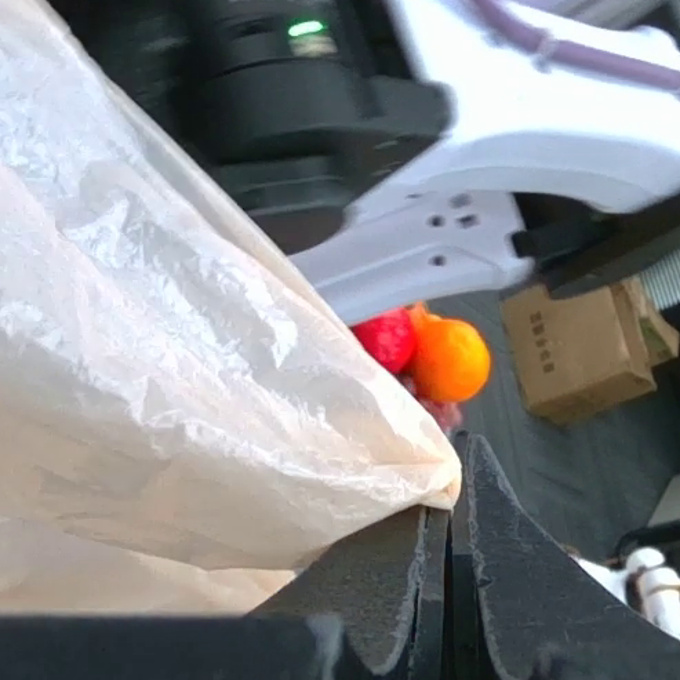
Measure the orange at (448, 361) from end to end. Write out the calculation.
Actual span ≈ 7.7 cm
Edge pixels: (439, 401), (459, 320)
Span in the image = √((459 − 439)² + (401 − 320)²) = 83 px
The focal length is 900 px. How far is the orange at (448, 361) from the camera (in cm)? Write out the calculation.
Distance from the camera = focal length × actual span ÷ span in the image = 900 × 7.7 ÷ 83 = 83.5 cm
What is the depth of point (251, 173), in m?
0.193
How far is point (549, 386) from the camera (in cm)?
348.1
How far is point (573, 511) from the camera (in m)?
3.438
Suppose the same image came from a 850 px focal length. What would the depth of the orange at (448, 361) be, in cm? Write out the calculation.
Distance from the camera = focal length × actual span ÷ span in the image = 850 × 7.7 ÷ 83 = 78.9 cm
